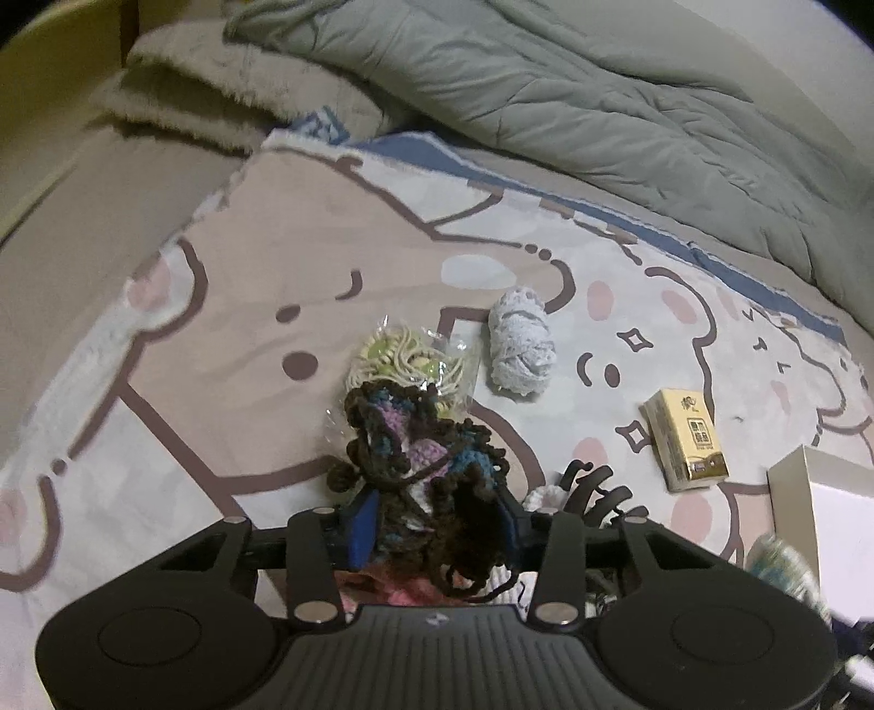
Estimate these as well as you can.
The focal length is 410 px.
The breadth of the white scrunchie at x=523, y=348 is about 4.2 cm.
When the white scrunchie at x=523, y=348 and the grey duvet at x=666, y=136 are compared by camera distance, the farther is the grey duvet.
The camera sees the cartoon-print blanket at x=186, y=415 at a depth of 22.9 cm.
